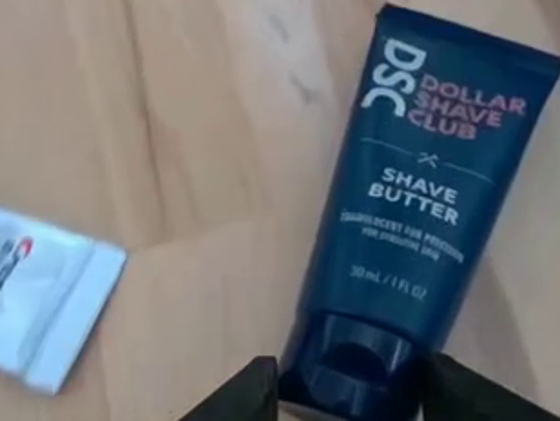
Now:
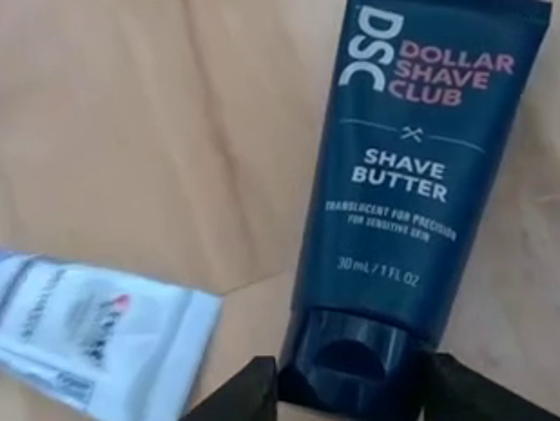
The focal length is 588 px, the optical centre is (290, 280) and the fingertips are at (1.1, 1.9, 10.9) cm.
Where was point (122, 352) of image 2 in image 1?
[19, 294]
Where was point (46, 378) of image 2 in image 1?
out of view
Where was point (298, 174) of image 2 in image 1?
[218, 147]
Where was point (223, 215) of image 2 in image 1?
[138, 174]
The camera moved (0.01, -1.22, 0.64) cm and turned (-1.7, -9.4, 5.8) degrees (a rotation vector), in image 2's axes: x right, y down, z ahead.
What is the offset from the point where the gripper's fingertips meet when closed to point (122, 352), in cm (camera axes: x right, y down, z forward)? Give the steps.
Same point in image 1: (19, 294)
Lens distortion: small
Without the rotation = (19, 294) rotated by (1.7, 9.4, -5.8) degrees = (130, 297)
Disparity in y = 297 - 352 = -55 px
Pixels from centre = 297 - 280 = 17 px
Depth = (focal length * move down - pixels from centre * move ahead) / disparity = (588 * (-1.22) - 17 * 0.64) / (-55) = (-717.36 - 10.88) / (-55) = -728.24 / (-55) = 13.2 cm
Right of the camera = (x - centre x) * depth / focal length = (122 - 290) * 13.2 / 588 = -3.8 cm
Down from the camera = (y - centre y) * depth / focal length = (352 - 280) * 13.2 / 588 = 1.6 cm
Offset = (right, down, depth) - fingertips = (-3.8, 1.6, 13.2) - (1.1, 1.9, 10.9) = (-4.9, -0.3, 2.3) cm
Would the fingertips close on that exact spot? no
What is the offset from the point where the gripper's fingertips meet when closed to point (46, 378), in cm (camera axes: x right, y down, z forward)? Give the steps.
Same point in image 1: out of view, so can't triangulate
Depth by eye ≈ 13.3 cm
Right of the camera = (x - centre x) * depth / focal length = (46 - 290) * 13.3 / 588 = -5.5 cm
Down from the camera = (y - centre y) * depth / focal length = (378 - 280) * 13.3 / 588 = 2.2 cm
Offset = (right, down, depth) - fingertips = (-5.5, 2.2, 13.3) - (1.1, 1.9, 10.9) = (-6.6, 0.3, 2.4) cm
Would the fingertips close on that exact spot? no
